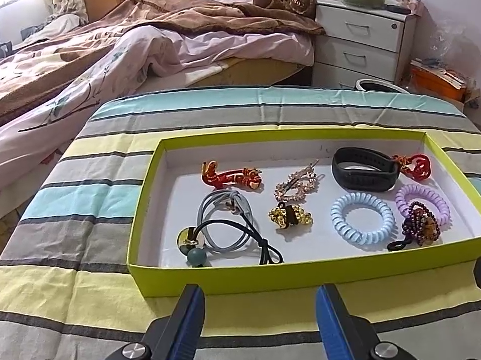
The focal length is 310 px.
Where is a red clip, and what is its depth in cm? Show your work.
Position in the image: (230, 178)
Edge pixels: (201, 174), (260, 176)
Size in the image = √((260 − 201)² + (176 − 174)²) = 59 px
Real size ≈ 5.2 cm
Distance = focal length × real size ÷ size in the image = 310 × 5.2 ÷ 59 = 27.3 cm
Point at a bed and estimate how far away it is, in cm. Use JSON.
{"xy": [65, 71], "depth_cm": 71.1}
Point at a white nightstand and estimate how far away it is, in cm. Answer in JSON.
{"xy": [359, 46], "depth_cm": 113.1}
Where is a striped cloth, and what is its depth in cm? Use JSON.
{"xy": [74, 311], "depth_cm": 17.7}
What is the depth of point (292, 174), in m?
0.278
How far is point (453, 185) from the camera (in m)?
0.260
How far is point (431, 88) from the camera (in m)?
1.243
